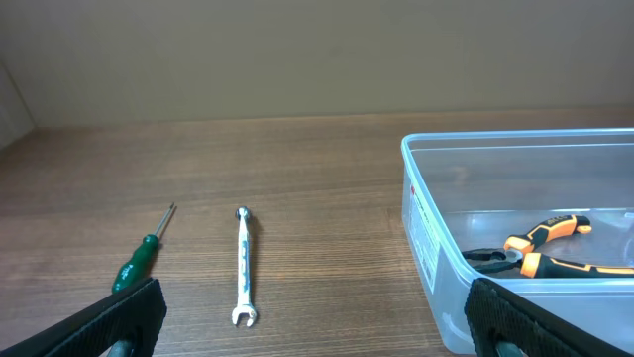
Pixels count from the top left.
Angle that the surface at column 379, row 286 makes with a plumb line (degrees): 90 deg
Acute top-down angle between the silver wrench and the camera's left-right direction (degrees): 82 deg
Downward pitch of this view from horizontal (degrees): 34 deg
